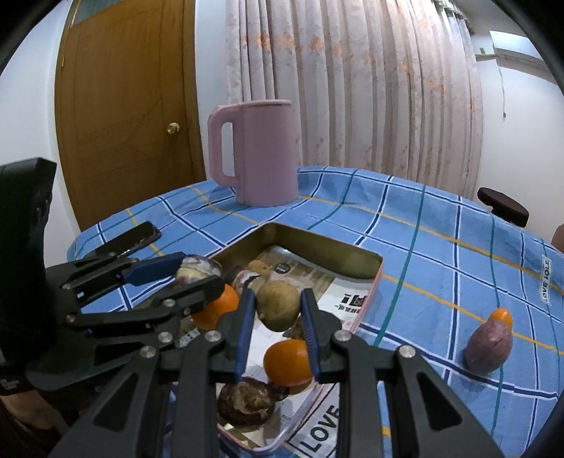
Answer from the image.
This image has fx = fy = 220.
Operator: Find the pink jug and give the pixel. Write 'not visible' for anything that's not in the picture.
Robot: (257, 152)
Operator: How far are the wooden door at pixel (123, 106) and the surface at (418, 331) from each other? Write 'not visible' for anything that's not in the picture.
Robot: Taking depth into account, the wooden door at pixel (123, 106) and the surface at (418, 331) are 120.9 cm apart.
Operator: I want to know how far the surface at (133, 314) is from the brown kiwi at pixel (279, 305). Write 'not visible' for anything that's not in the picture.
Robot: From the surface at (133, 314) to the brown kiwi at pixel (279, 305) it is 7.7 cm.
